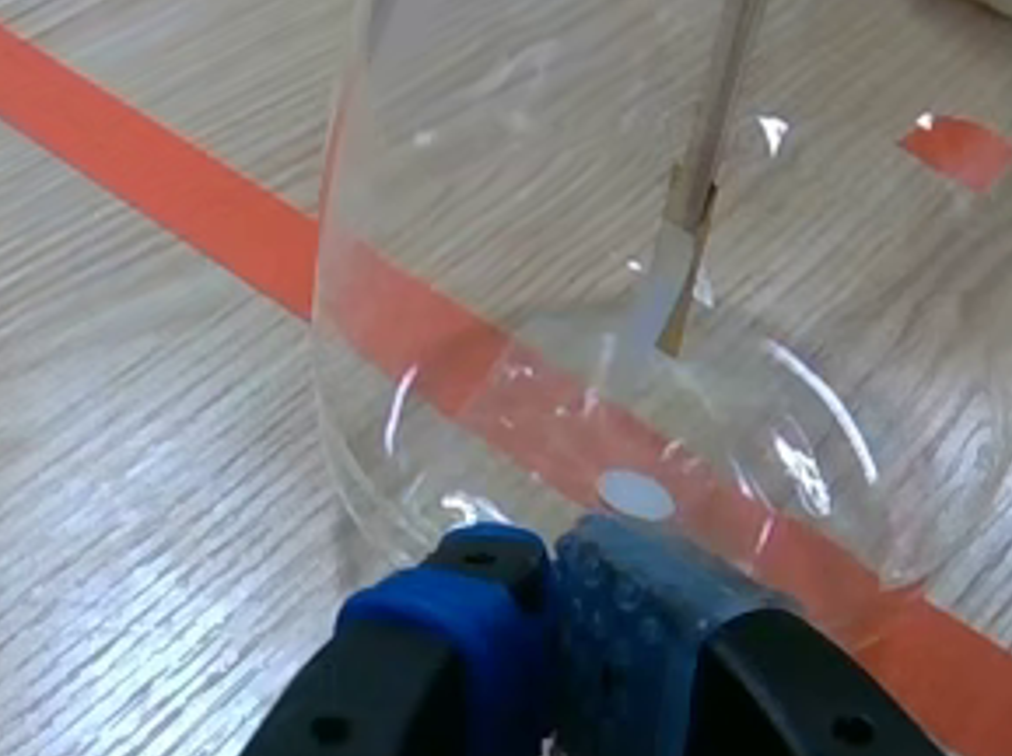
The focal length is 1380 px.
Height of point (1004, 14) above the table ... 8.6 centimeters
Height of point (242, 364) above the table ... 0.0 centimeters
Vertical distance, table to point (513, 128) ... 7.1 centimeters
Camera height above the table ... 15.6 centimeters
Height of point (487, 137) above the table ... 6.9 centimeters
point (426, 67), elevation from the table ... 7.6 centimeters
